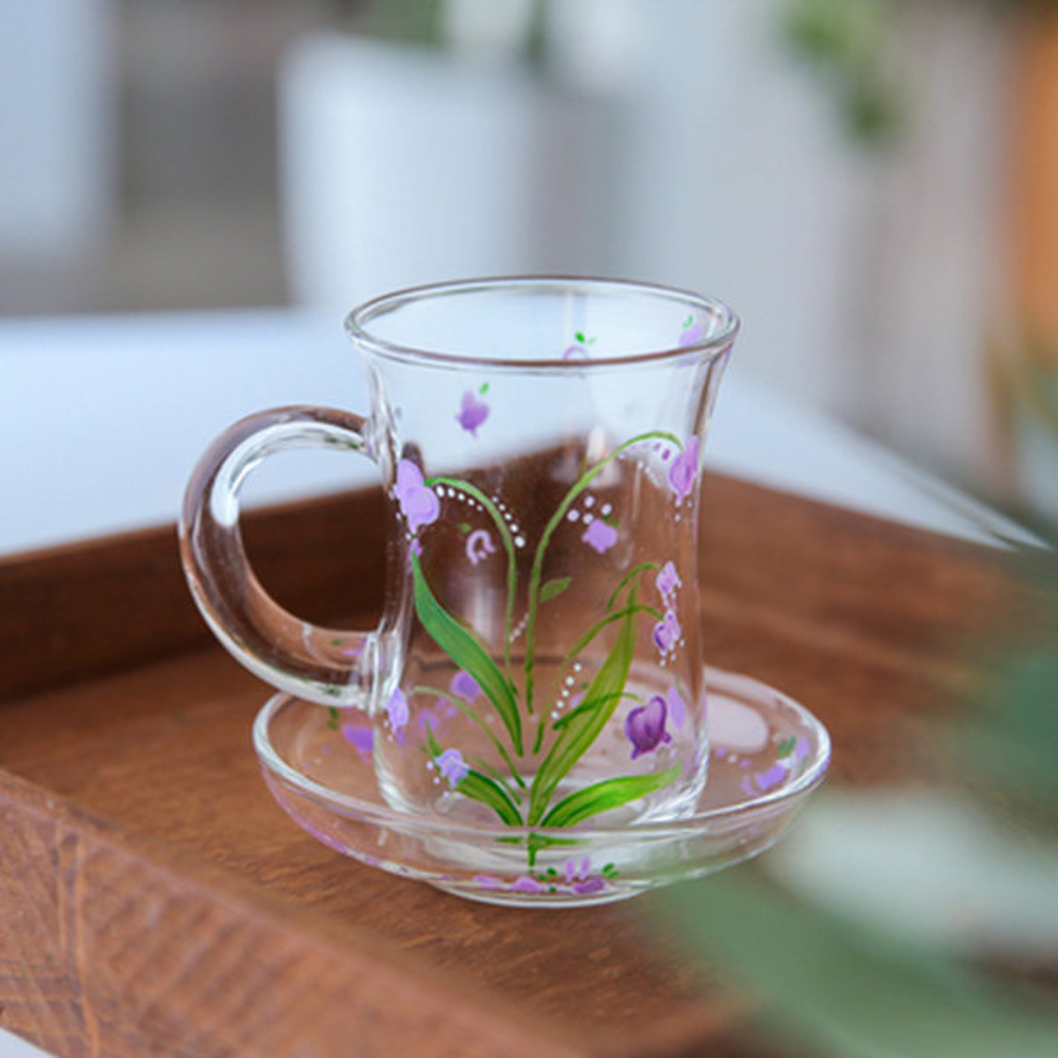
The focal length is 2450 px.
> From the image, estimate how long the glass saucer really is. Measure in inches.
4.0 inches.
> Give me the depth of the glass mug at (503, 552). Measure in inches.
18.8 inches.
